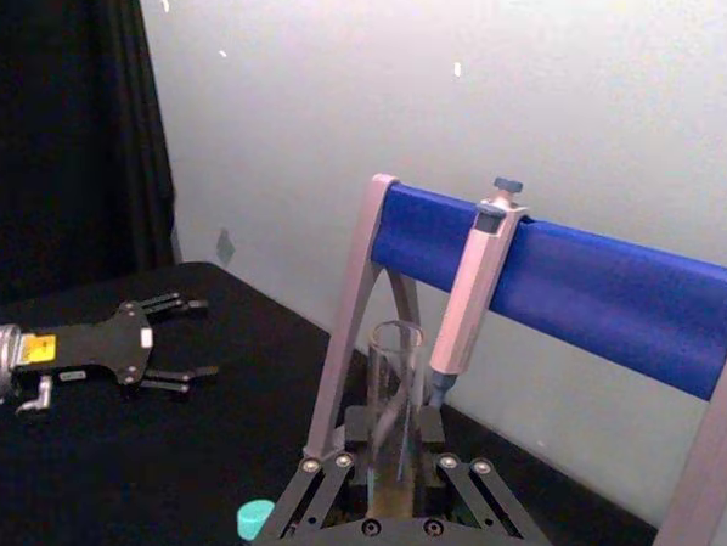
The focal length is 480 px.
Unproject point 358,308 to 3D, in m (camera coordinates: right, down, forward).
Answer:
(-0.005, 0.031, 0.417)

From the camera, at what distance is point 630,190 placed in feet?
1.19

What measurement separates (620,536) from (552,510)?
55 mm

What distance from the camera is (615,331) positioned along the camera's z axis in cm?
27.3

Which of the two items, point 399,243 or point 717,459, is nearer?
point 717,459

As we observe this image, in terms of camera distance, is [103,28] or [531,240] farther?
[103,28]

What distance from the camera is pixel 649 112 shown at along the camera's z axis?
0.34 metres

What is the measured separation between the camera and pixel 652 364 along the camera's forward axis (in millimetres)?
260

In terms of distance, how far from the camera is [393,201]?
15.54 inches

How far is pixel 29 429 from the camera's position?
484 mm

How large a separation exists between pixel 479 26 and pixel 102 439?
0.53 meters

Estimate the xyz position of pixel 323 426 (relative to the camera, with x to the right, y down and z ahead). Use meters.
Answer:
(-0.037, 0.142, 0.446)

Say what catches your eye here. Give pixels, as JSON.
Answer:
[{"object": "test tube", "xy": [396, 380]}]

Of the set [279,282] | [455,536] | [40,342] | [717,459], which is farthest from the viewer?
[279,282]

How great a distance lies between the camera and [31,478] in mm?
429

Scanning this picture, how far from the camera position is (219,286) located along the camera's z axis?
82.0 centimetres

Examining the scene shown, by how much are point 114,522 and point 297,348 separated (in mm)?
299

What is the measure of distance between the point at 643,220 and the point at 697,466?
0.624 feet
